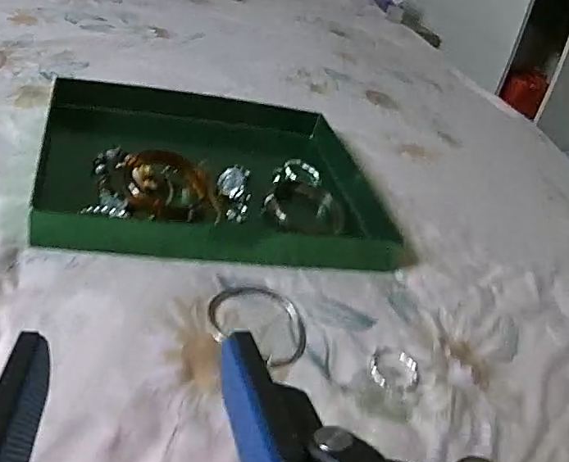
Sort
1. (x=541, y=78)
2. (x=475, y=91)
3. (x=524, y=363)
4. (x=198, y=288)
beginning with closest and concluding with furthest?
(x=198, y=288) < (x=524, y=363) < (x=475, y=91) < (x=541, y=78)

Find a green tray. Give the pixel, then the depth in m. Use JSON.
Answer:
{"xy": [209, 246], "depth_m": 0.358}

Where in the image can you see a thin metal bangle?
[254, 319]

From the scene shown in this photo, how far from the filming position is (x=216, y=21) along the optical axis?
85.4 centimetres

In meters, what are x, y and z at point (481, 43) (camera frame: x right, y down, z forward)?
(0.830, -0.710, 1.814)

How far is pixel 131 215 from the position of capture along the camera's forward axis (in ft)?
1.23

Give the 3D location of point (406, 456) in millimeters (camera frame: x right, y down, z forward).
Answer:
(85, 140, 294)

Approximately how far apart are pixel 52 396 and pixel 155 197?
192 mm

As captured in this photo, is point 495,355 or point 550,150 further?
point 550,150

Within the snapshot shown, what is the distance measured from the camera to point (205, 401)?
27.8 centimetres

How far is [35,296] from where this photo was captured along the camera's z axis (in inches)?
11.31

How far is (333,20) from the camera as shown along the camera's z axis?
1.13 metres

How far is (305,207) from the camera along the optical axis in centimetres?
46.9

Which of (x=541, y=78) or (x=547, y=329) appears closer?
(x=547, y=329)

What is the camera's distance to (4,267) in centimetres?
29.3

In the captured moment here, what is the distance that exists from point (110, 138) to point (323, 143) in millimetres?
238

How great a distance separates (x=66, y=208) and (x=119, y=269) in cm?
7.4

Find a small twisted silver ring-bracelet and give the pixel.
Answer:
(393, 370)

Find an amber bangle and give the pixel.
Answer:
(168, 184)

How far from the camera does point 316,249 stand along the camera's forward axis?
15.42 inches

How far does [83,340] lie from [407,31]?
126.0 cm
